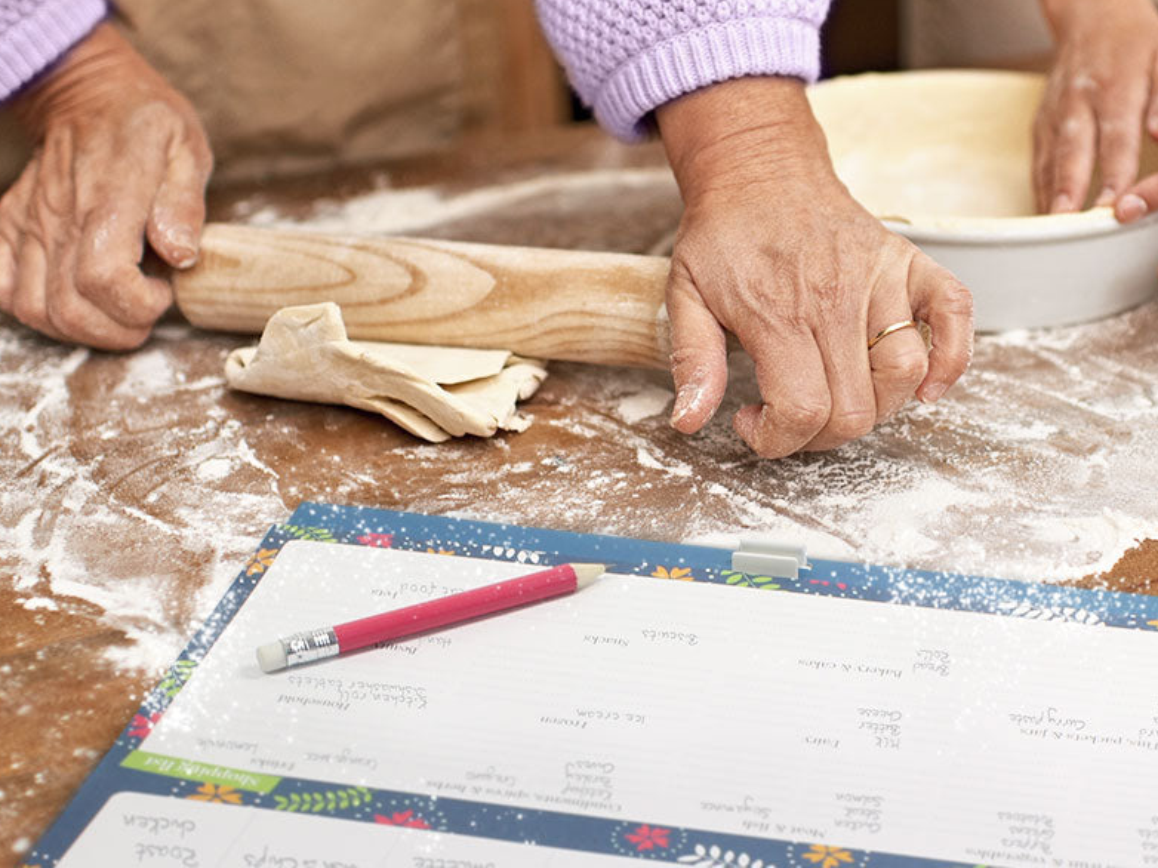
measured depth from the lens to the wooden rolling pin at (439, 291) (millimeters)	784
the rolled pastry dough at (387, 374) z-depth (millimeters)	747
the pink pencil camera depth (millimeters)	655
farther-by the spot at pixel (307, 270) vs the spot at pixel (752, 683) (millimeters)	158
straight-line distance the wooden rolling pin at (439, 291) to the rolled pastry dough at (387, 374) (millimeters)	48
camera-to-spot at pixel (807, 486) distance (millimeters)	729
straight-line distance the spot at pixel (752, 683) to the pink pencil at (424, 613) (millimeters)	98
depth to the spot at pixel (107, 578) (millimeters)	686
